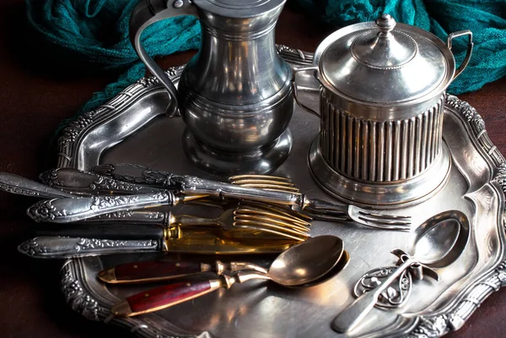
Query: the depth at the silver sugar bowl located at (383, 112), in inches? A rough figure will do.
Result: 34 inches
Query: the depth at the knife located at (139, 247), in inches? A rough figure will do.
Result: 35 inches
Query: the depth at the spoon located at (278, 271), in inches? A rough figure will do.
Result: 34 inches
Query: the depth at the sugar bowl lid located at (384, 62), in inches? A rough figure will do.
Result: 34 inches
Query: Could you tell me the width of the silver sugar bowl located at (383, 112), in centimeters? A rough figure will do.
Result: 13 centimeters
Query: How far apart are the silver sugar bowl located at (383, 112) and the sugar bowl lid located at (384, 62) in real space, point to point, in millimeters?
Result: 34 millimeters
